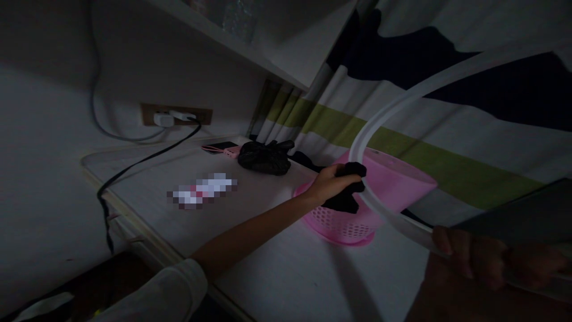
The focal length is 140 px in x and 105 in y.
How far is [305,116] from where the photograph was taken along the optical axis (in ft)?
2.370

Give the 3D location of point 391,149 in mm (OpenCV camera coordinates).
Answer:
(444, -55, 590)

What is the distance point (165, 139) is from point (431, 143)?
957 millimetres

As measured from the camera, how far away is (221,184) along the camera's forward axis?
39.6cm

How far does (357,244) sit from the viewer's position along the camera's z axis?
0.377 m

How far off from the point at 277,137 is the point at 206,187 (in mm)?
476

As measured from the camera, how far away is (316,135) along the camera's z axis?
2.525 ft

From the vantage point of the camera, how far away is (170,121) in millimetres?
414

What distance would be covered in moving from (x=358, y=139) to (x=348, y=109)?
1.365ft

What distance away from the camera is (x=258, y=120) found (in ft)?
2.640

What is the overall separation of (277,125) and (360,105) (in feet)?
1.206

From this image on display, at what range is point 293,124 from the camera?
0.694 m

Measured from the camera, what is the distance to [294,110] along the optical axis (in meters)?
0.632

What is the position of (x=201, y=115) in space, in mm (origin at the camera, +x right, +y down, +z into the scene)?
(-306, -211, 502)

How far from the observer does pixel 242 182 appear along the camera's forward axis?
0.449m

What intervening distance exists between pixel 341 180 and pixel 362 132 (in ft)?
0.425

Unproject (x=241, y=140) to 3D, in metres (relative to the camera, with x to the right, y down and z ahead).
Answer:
(-0.247, -0.138, 0.760)

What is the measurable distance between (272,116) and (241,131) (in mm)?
192
